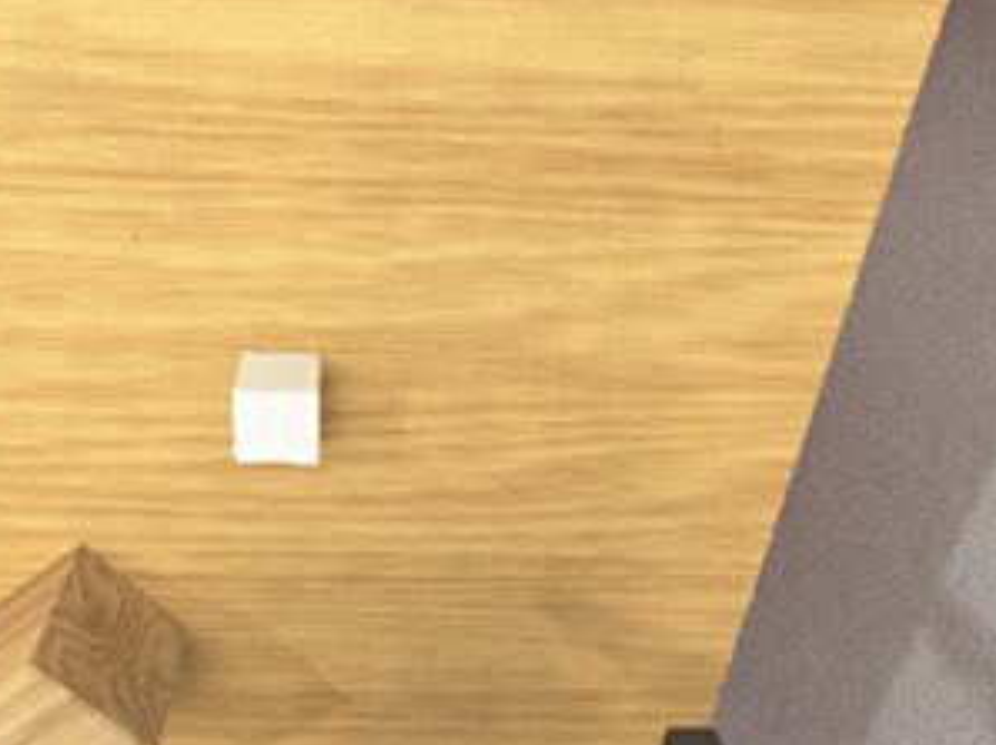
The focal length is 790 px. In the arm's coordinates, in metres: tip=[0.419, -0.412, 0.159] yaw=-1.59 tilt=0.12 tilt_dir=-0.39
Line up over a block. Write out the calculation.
Block: pixel (279, 405)
Spot straight below the gripper: (326, 390)
Error right in the image ~ -0.010 m
Error up in the image ~ 0.008 m
Image right, in the arm's axes = (cos(yaw), sin(yaw)) = (cos(-1.59), sin(-1.59)) = (-0.019, -1.000)
Image up, in the arm's axes = (-sin(yaw), cos(yaw)) = (1.000, -0.019)
Move = error right * image right + error up * image up = -0.010 * (-0.019, -1.000) + 0.008 * (1.000, -0.019) = (0.008, 0.010) m
New position = tip + move = (0.419, -0.412) + (0.008, 0.010) = (0.427, -0.402) m
Length of the move = sqrt(0.008**2 + 0.010**2) = 0.013 m
Lined up before moving (within 0.02 m)? 0.013 < 0.02, so yes
